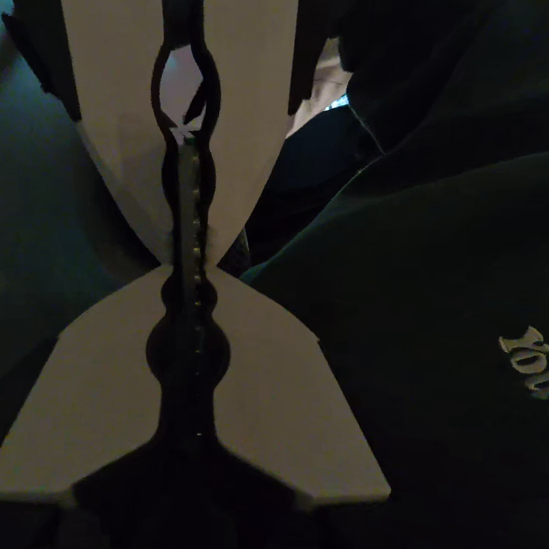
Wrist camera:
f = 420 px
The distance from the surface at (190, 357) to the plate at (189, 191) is 6.2 centimeters.
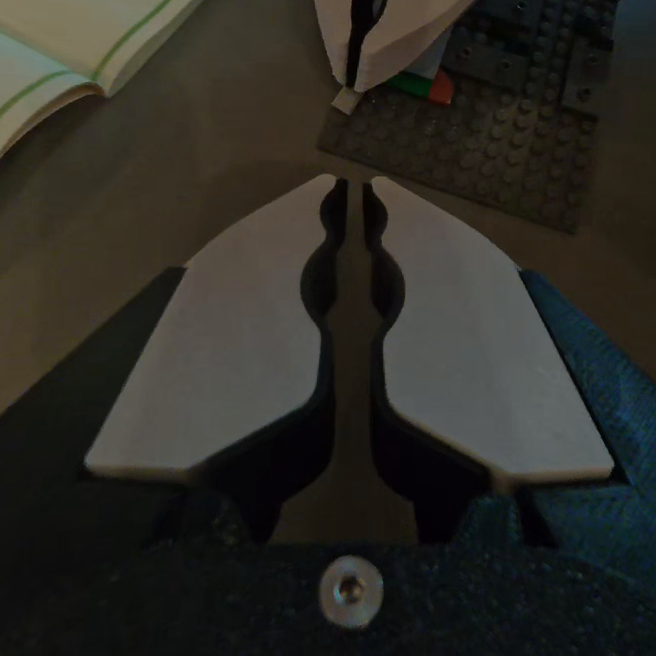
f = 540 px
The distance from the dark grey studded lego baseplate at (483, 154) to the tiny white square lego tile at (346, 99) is 5.5 centimeters.
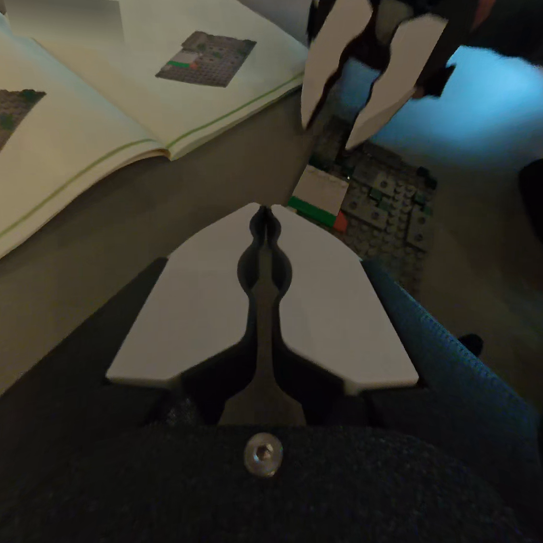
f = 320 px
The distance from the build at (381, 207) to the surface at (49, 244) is 19.9 centimeters.
